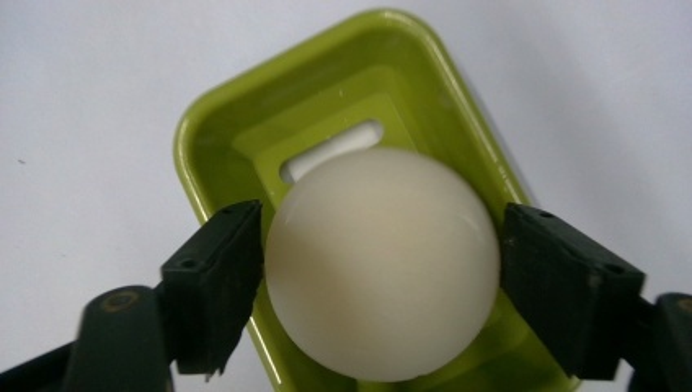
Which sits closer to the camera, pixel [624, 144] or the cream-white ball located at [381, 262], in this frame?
the cream-white ball located at [381, 262]
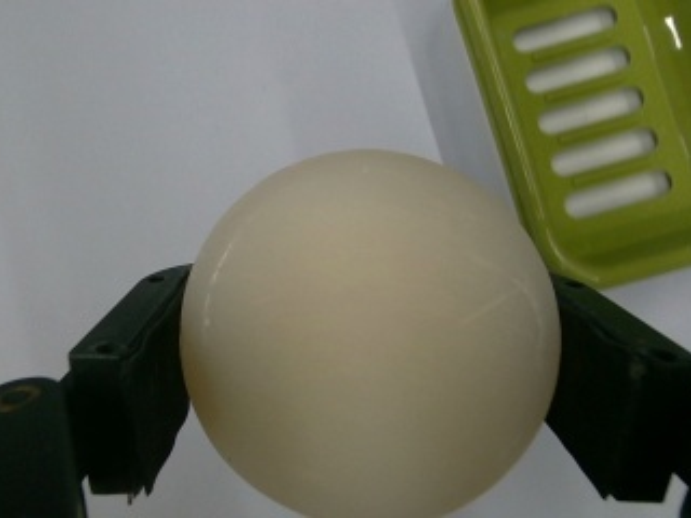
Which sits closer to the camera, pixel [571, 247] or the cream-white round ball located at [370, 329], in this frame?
the cream-white round ball located at [370, 329]
